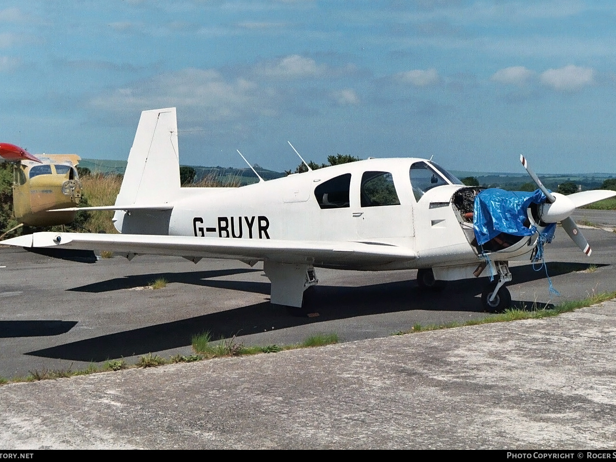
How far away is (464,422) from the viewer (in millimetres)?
4373

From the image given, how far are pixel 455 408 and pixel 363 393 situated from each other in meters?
0.73

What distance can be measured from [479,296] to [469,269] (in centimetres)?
144

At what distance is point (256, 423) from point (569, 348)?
3.45 m

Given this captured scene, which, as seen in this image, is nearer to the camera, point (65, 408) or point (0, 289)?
point (65, 408)

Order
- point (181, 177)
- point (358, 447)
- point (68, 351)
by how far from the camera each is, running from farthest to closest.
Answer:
point (181, 177) > point (68, 351) > point (358, 447)

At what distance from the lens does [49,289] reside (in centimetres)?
1167

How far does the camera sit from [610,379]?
17.6 feet

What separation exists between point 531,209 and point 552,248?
29.7ft

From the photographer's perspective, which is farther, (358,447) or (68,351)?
(68,351)

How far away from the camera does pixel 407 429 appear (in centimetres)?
426

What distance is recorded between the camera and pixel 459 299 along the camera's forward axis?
10083 millimetres

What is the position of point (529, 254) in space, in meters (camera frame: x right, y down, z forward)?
(2.86, 0.30, 8.61)

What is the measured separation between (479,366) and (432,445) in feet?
6.54

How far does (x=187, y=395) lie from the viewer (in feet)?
16.8

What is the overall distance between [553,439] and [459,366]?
178cm

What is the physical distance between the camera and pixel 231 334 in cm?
806

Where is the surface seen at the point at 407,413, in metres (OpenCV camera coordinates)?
(0.69, 1.26, 4.61)

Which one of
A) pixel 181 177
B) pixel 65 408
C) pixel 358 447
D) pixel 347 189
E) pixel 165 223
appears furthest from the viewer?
pixel 181 177

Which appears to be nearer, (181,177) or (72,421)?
(72,421)

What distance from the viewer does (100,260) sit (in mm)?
15896

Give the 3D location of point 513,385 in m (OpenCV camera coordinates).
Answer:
(1.61, 1.22, 5.23)

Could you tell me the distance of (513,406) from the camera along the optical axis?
186 inches
